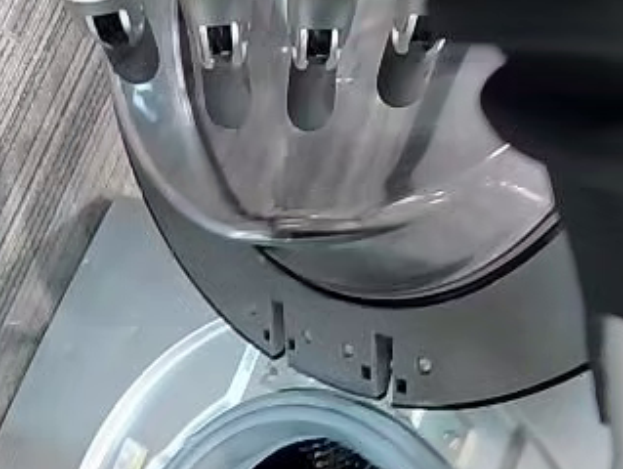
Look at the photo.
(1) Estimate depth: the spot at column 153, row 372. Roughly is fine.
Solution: 54 centimeters
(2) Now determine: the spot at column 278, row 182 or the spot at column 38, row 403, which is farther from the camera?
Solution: the spot at column 38, row 403
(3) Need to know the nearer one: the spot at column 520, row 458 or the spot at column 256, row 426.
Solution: the spot at column 520, row 458
